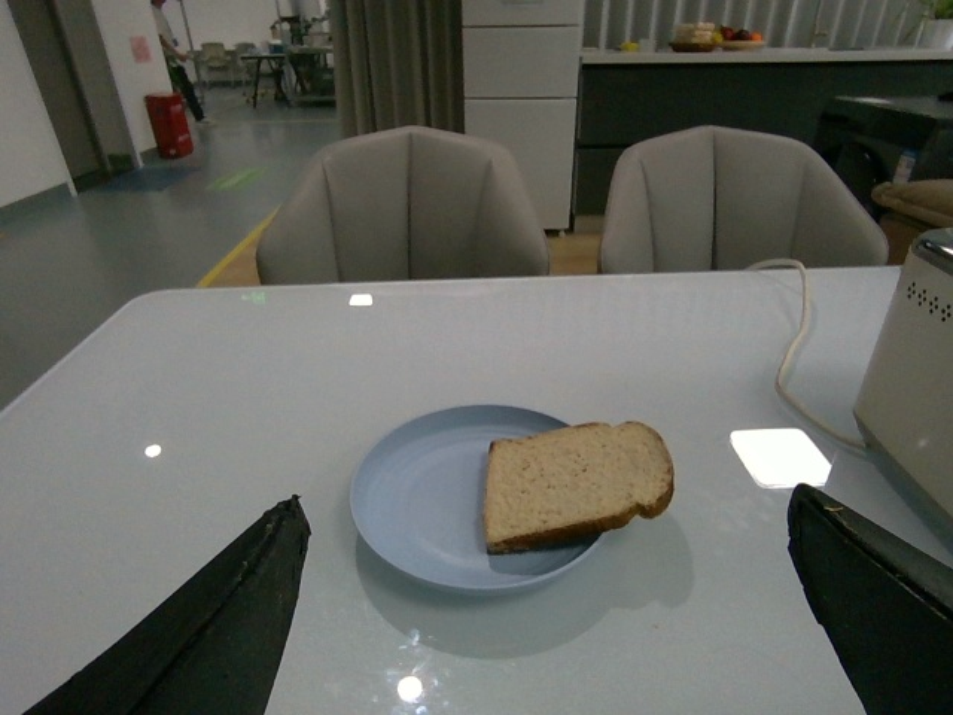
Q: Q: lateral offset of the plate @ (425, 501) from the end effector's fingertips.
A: left: 4.8 cm
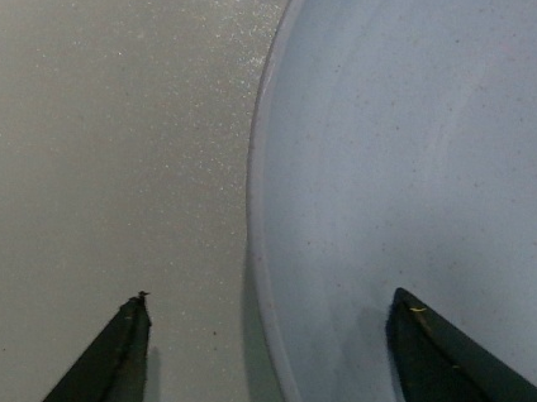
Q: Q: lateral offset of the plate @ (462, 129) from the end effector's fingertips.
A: right: 5.0 cm
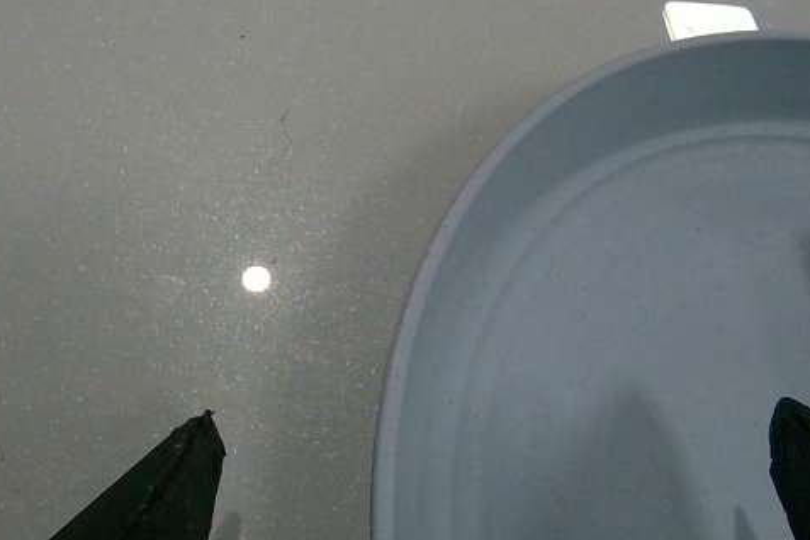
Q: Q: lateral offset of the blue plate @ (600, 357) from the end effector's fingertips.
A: right: 2.8 cm
